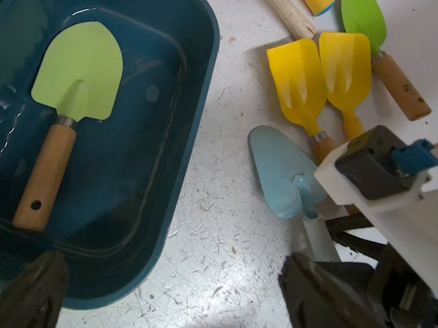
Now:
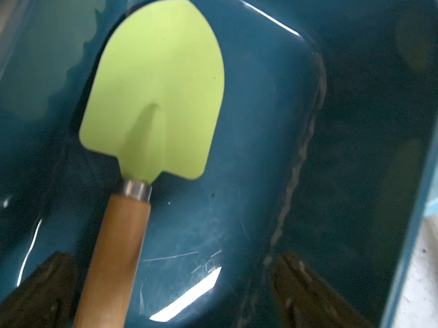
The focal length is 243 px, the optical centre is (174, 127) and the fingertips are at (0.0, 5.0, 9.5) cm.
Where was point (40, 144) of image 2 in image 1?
[7, 93]
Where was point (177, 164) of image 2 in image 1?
[93, 112]
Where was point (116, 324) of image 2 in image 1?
[51, 187]
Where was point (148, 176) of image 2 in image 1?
[75, 117]
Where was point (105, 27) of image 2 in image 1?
[48, 36]
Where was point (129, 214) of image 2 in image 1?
[61, 132]
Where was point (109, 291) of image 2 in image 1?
[47, 168]
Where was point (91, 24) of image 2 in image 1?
[39, 35]
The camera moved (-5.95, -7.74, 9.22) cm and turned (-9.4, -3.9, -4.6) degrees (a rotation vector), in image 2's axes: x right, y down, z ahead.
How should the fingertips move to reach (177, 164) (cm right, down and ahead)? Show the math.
Same point in image 1: (93, 112)
Lens distortion: small
Without the rotation = (93, 112) rotated by (9.4, 3.9, 4.6) degrees = (112, 66)
Shift in y = 66 - 164 = -98 px
Pixels from centre = 66 - 127 = -61 px
Depth = (focal length * move down - pixels from centre * move ahead) / shift = (243 * (-7.74) - (-61) * 9.22) / (-98) = (-1880.82 - (-562.42)) / (-98) = -1318.4 / (-98) = 13.5 cm
Right of the camera: about 0.1 cm
Down from the camera: about 1.9 cm
From the fingertips = (right, down, depth) - fingertips = (0.1, 1.9, 13.5) - (0.0, 5.0, 9.5) = (0.1, -3.1, 4.0) cm
Between the fingers? no
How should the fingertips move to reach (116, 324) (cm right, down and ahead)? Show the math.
Same point in image 1: (51, 187)
Lens distortion: small
Without the rotation = (51, 187) rotated by (9.4, 3.9, 4.6) degrees = (71, 136)
Shift in y = 136 - 324 = -188 px
Pixels from centre = 136 - 127 = 9 px
Depth = (focal length * move down - pixels from centre * move ahead) / shift = (243 * (-7.74) - 9 * 9.22) / (-188) = (-1880.82 - 82.98) / (-188) = -1963.8 / (-188) = 10.4 cm
Right of the camera: about -2.5 cm
Down from the camera: about 7.9 cm
From the fingertips = (right, down, depth) - fingertips = (-2.5, 7.9, 10.4) - (0.0, 5.0, 9.5) = (-2.5, 2.9, 0.9) cm
Between the fingers? no
